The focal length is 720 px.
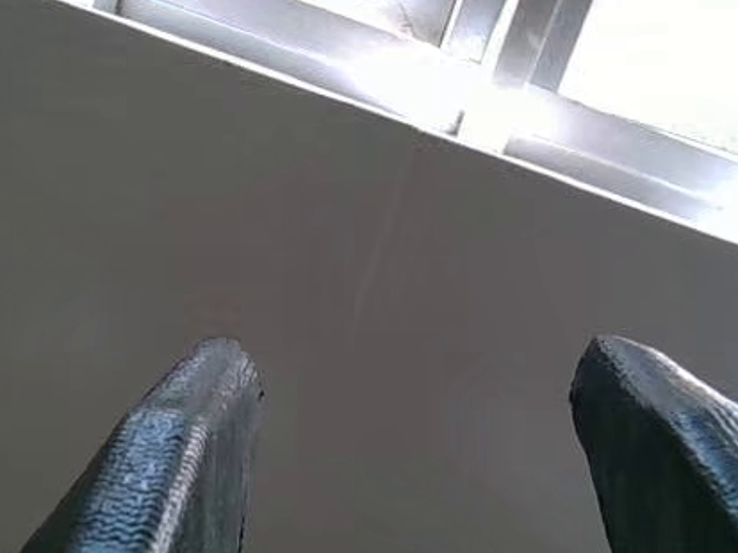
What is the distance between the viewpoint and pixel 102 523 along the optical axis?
0.06m

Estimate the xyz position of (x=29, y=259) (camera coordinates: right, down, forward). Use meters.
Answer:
(-0.133, -0.007, 0.281)

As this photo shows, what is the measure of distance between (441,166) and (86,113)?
13.3cm

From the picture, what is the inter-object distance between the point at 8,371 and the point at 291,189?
140 millimetres

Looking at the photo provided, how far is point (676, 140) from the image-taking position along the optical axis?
35.3 centimetres

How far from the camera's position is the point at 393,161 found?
0.893 feet

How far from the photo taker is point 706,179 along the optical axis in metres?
0.36

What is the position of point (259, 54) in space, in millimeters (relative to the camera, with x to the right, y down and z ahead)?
(-51, -103, 341)

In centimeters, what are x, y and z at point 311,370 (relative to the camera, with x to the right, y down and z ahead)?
(-2.3, 3.8, 29.1)

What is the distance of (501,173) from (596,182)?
3.91 inches

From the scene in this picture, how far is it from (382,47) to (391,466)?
0.19 meters

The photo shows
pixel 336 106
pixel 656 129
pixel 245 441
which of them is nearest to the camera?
pixel 245 441

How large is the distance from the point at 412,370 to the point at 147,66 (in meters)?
0.15

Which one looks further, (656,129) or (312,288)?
(656,129)

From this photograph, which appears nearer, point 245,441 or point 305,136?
point 245,441

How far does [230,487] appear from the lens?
80mm

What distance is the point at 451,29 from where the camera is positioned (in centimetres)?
35.0

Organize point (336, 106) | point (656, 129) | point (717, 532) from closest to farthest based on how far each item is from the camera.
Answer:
point (717, 532) → point (336, 106) → point (656, 129)

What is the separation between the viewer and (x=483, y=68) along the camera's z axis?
34.0 cm

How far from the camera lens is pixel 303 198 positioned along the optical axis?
0.902 ft

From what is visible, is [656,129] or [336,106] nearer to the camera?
[336,106]

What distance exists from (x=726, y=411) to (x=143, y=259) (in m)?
0.24

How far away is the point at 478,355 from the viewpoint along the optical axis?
290mm
